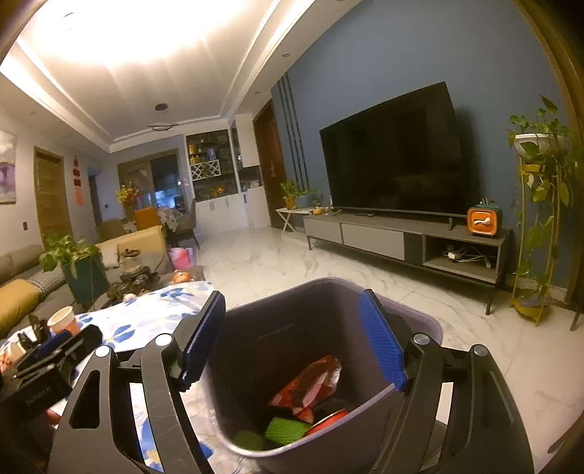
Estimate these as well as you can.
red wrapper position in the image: (310, 383)
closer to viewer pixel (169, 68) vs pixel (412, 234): pixel (412, 234)
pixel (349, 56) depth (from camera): 156 centimeters
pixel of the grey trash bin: (277, 350)
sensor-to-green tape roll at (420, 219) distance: not in this picture
